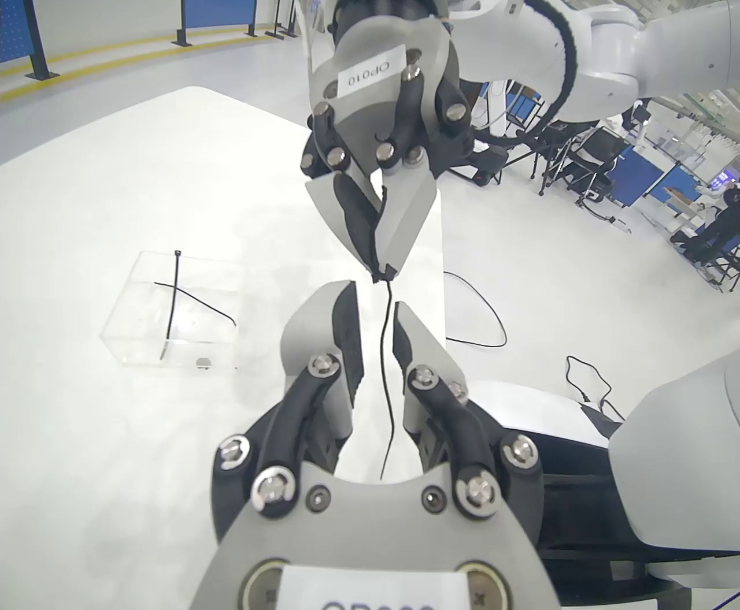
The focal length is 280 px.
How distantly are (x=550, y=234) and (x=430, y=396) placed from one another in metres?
2.631

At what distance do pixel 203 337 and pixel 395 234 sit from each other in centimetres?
22.9

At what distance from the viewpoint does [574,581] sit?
0.425m

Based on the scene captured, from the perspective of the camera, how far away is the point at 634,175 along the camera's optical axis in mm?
3101

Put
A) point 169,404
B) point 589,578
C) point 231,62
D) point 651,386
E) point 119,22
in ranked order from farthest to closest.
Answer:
point 231,62
point 119,22
point 651,386
point 589,578
point 169,404

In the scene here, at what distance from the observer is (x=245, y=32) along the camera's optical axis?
9.832 ft

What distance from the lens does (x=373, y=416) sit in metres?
0.262

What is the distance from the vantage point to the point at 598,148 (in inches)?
108.10

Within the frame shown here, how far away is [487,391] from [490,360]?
0.617m

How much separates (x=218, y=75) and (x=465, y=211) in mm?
2252

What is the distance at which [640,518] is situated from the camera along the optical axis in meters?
0.292

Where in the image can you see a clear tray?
[167,356]

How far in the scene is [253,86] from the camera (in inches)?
86.21

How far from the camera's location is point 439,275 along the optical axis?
1.454 feet

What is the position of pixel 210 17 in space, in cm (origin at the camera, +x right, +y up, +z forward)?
(-157.8, 272.7, 237.5)

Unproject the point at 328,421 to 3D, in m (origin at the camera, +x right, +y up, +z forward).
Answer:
(-0.014, -0.035, 0.082)

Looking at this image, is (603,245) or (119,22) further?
(603,245)

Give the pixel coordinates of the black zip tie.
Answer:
(383,369)

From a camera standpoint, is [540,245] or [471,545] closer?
[471,545]
